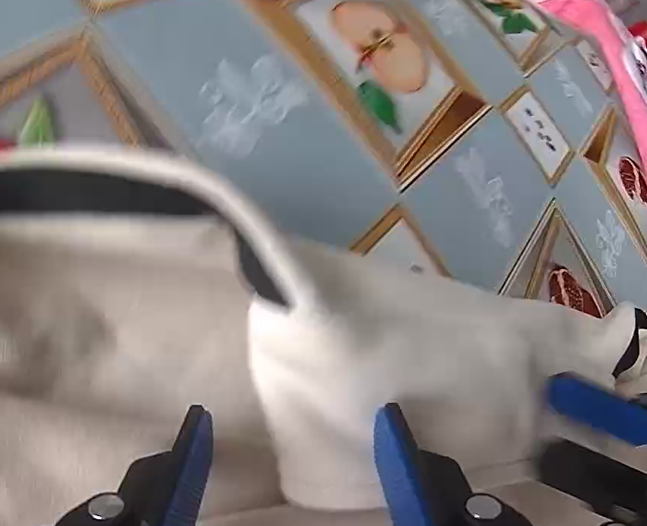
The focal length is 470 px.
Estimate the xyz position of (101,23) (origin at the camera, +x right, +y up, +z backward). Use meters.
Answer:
(-0.087, 0.099, -0.156)

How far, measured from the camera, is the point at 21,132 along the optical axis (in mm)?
129

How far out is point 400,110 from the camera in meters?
0.237

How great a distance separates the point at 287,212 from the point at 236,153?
1.17 inches

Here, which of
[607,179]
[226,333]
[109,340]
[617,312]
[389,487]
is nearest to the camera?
[389,487]

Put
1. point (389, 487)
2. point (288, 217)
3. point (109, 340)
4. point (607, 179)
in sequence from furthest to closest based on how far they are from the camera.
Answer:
point (607, 179), point (288, 217), point (109, 340), point (389, 487)

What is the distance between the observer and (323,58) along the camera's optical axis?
0.713 ft

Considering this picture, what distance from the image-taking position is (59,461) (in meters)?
0.102

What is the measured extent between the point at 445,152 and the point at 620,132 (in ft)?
0.916

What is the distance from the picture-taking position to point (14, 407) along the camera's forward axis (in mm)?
98

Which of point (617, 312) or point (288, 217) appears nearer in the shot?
point (288, 217)

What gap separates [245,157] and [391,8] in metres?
0.173

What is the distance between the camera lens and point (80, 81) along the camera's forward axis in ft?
0.475

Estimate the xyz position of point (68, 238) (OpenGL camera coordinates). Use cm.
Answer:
(-7.2, 0.8, -11.9)

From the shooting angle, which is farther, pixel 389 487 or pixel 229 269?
pixel 229 269

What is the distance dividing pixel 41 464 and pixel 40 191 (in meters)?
0.074

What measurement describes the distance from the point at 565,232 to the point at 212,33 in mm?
254

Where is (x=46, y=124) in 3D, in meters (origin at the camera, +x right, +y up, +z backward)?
(-0.092, 0.049, -0.134)

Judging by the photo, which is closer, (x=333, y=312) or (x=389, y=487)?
(x=389, y=487)

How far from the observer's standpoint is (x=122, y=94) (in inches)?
6.03

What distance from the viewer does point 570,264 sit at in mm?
289

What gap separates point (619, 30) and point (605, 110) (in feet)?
0.930

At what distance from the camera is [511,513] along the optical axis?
0.235ft
